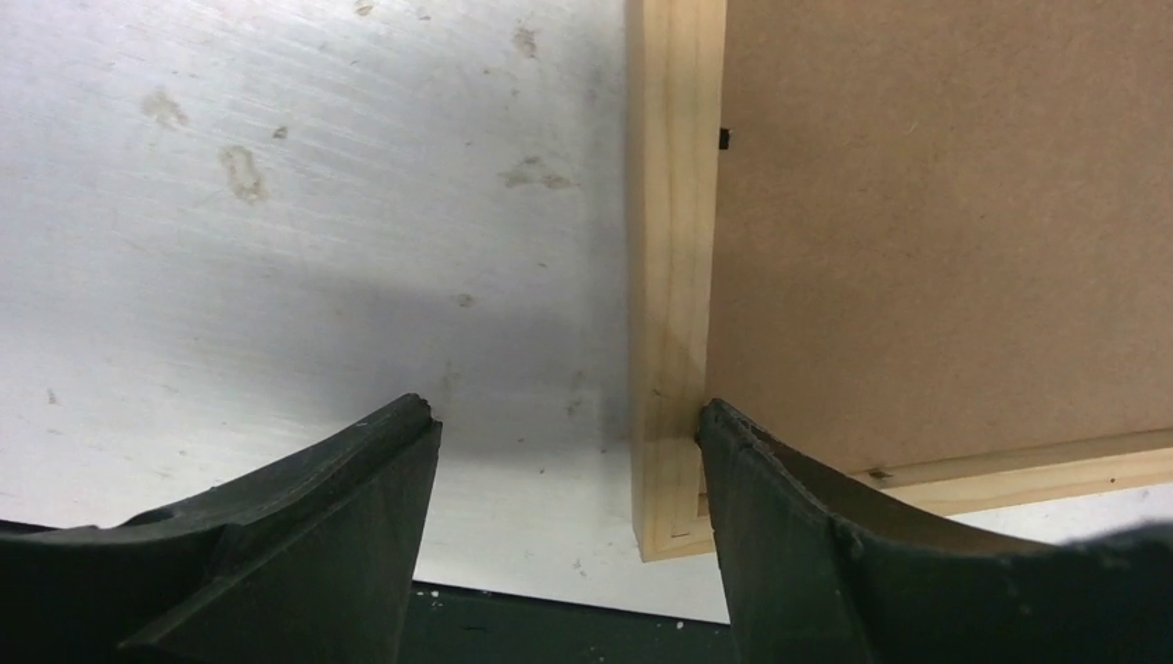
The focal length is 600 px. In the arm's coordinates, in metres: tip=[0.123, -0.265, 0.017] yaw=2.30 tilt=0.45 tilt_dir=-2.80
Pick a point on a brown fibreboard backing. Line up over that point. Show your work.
Brown fibreboard backing: pixel (942, 310)
Spot straight below the gripper: (558, 389)
Offset right in the image ≈ 0.102 m
Offset up in the image ≈ 0.019 m
Image right, in the arm's axes = (cos(yaw), sin(yaw)) = (cos(2.30), sin(2.30)) = (-0.666, 0.746)
Image up, in the arm's axes = (-sin(yaw), cos(yaw)) = (-0.746, -0.666)
Move = offset right × image right + offset up × image up = 0.102 × (-0.666, 0.746) + 0.019 × (-0.746, -0.666) = (-0.082, 0.063) m
Goal = tip + move = (0.123, -0.265) + (-0.082, 0.063) = (0.041, -0.202) m
Distance to move = √((-0.082)² + 0.063²) = 0.103 m
Lined up before moving (within 0.02 m)? 0.103 ≥ 0.02, so no
